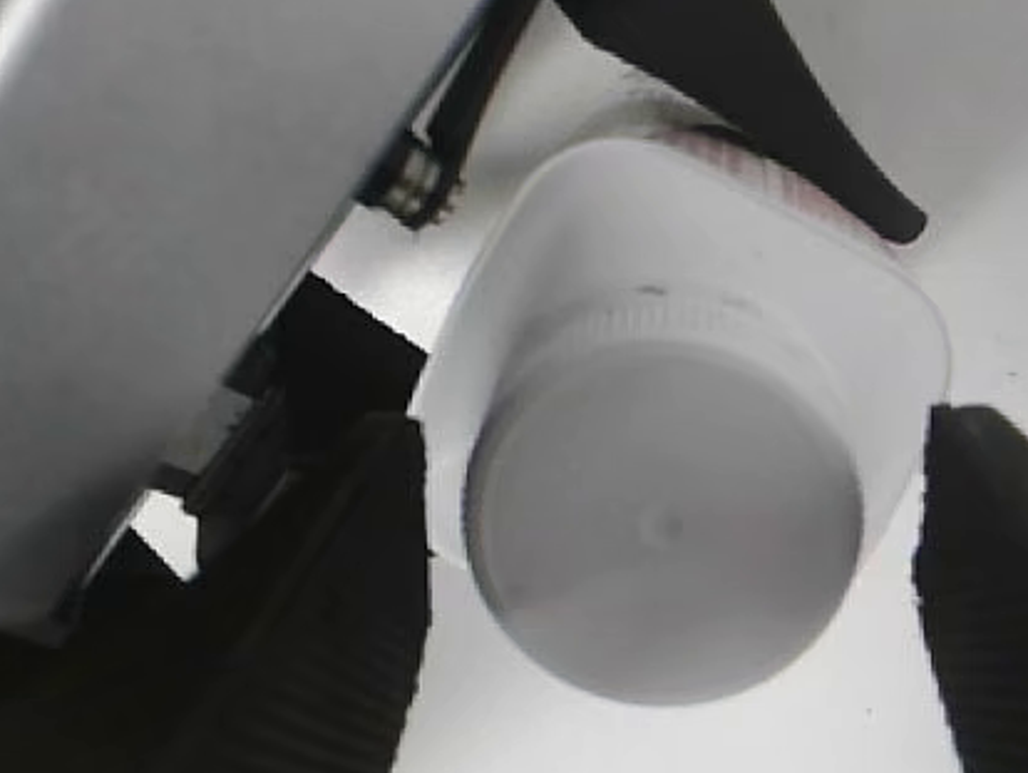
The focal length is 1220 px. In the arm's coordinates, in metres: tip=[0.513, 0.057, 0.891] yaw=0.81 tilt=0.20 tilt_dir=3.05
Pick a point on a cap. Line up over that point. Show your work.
Cap: at (656, 530)
Spot straight below the gripper: (676, 501)
Gap right in the picture ~ -0.003 m
Gap up in the picture ~ -0.003 m
Picture right, in the arm's axes = (cos(yaw), sin(yaw)) = (cos(0.81), sin(0.81)) = (0.689, 0.724)
Picture up, in the arm's axes = (-sin(yaw), cos(yaw)) = (-0.724, 0.689)
Move = gap right * picture right + gap up * picture up = -0.003 * (0.689, 0.724) + (-0.003) * (-0.724, 0.689) = (0.000, -0.004) m
Goal = tip + move = (0.513, 0.057) + (0.000, -0.004) = (0.513, 0.053) m
Length of the move = sqrt(0.000**2 + (-0.004)**2) = 0.004 m
Lined up before the move (within 0.02 m)? 0.004 < 0.02, so yes
